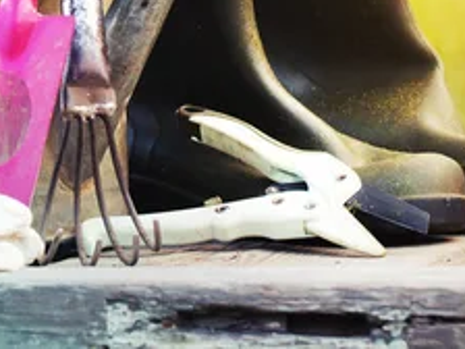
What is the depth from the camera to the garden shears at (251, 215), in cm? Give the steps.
Edge pixels: (76, 242), (381, 244)
Physical span parallel to the image plane ≈ 18.0 cm
Apparent span = √((381 - 76)² + (244 - 242)²) = 305 px
Focal length ≈ 4930 px
Distance from the camera = focal length · physical span / apparent span = 4930 · 18.0 / 305 = 291.0 cm
